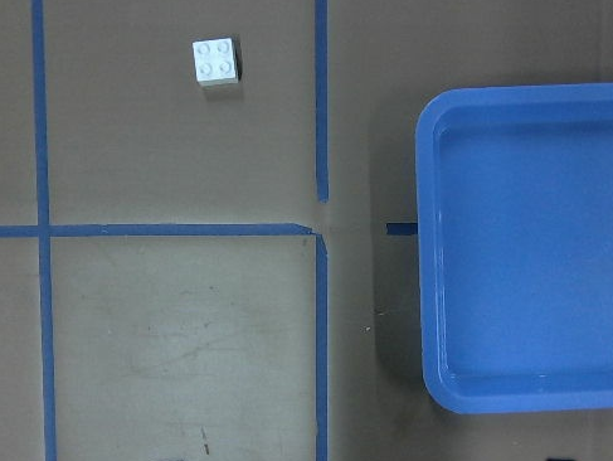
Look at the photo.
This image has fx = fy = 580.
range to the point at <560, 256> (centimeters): 50.1
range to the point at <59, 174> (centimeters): 51.5
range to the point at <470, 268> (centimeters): 50.4
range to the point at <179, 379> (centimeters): 51.6
